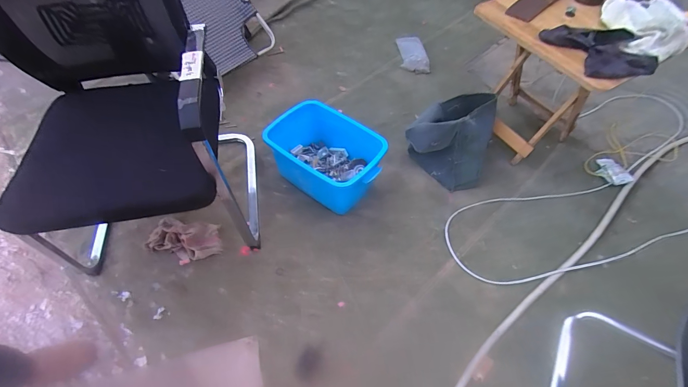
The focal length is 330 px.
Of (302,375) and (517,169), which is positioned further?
(517,169)

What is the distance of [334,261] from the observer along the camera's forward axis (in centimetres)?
111.4

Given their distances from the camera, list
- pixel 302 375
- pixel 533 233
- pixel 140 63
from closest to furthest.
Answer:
pixel 302 375, pixel 140 63, pixel 533 233

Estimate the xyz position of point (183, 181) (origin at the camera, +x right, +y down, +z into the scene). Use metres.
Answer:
(-0.391, -0.029, 0.816)

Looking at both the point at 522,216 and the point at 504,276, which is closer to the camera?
the point at 504,276

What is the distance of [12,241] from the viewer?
45.69 inches

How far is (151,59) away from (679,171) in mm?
1911

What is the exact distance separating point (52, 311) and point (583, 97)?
1.86 meters

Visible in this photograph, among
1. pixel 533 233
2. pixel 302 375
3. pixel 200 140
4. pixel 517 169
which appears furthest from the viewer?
pixel 517 169

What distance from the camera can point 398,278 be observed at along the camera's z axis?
1075 mm

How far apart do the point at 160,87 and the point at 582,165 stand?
1.55 metres

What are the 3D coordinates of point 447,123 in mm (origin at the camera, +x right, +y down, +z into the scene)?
(343, -233, 1109)

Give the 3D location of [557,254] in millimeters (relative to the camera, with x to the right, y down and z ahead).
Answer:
(706, 202, 1103)

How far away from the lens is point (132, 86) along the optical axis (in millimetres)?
1035

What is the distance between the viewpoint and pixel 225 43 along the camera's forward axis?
1.59m

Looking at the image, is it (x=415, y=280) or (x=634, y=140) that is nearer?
(x=415, y=280)

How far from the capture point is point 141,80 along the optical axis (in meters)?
1.04

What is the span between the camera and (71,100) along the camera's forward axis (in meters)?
0.98

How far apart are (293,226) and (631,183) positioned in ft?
4.12

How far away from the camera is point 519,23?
1028mm

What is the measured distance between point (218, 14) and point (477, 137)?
1.35 metres

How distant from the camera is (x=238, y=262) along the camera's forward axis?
1099 millimetres

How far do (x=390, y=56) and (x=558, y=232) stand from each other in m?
1.09
